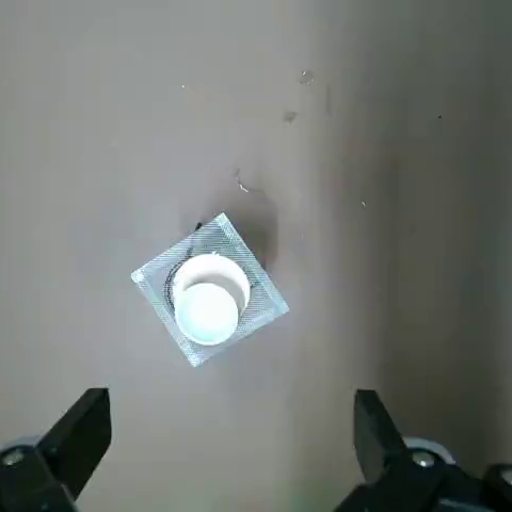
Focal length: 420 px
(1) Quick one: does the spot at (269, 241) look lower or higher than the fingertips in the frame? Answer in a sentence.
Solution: The spot at (269, 241) is higher in the frame.
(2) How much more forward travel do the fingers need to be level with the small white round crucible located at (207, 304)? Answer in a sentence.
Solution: Counting only the direction the gripper points, the small white round crucible located at (207, 304) is ahead of the jaw tips by 270 millimeters.
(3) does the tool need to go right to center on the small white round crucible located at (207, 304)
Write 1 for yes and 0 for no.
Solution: 0
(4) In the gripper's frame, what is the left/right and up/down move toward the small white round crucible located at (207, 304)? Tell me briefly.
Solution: Go 47 millimeters left and 28 millimeters down.
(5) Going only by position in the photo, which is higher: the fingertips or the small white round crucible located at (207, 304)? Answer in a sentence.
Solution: The small white round crucible located at (207, 304) is higher in the photo.
